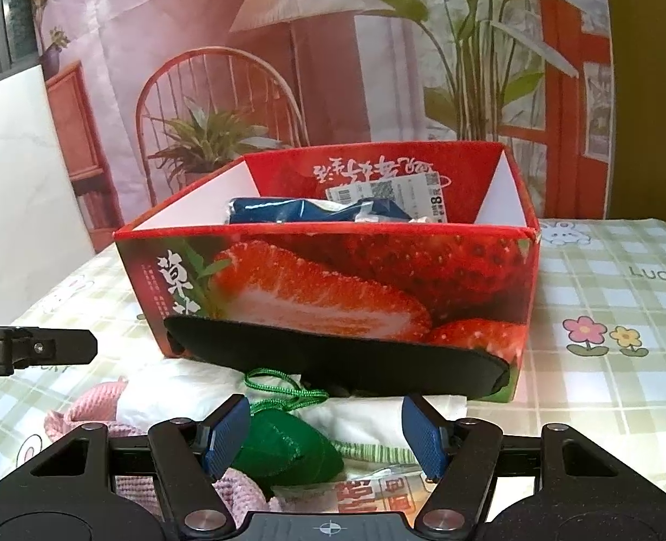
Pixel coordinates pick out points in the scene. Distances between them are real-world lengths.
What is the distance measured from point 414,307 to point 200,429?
6.72 inches

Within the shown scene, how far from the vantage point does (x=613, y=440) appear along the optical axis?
0.662 feet

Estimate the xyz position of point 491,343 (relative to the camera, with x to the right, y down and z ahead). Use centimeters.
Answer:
(9.8, 4.4, 23.4)

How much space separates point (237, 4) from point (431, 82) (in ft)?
1.21

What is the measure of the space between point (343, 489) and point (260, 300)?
145 mm

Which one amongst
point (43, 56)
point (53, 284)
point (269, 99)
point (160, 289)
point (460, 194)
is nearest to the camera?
point (160, 289)

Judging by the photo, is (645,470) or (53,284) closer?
(645,470)

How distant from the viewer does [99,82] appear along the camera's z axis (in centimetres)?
77.1

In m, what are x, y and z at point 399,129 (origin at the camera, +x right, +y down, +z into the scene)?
(0.109, -0.232, 0.627)

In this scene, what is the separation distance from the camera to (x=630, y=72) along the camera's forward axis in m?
0.43

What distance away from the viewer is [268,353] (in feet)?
0.82

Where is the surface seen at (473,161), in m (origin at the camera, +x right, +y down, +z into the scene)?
(0.147, -0.117, 0.398)

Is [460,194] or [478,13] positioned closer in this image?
[460,194]

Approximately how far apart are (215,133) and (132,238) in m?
0.52

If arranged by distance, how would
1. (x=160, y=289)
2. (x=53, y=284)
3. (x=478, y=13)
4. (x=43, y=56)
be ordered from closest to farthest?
(x=160, y=289), (x=478, y=13), (x=43, y=56), (x=53, y=284)

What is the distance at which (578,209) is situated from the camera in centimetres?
56.3

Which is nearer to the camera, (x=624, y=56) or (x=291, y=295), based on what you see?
(x=291, y=295)

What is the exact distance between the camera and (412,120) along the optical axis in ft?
2.01

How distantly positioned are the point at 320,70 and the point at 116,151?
562 mm

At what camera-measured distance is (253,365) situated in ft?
0.87

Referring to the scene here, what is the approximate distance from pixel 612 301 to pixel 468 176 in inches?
7.86

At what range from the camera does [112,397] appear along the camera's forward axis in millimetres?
250

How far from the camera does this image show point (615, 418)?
0.22 m
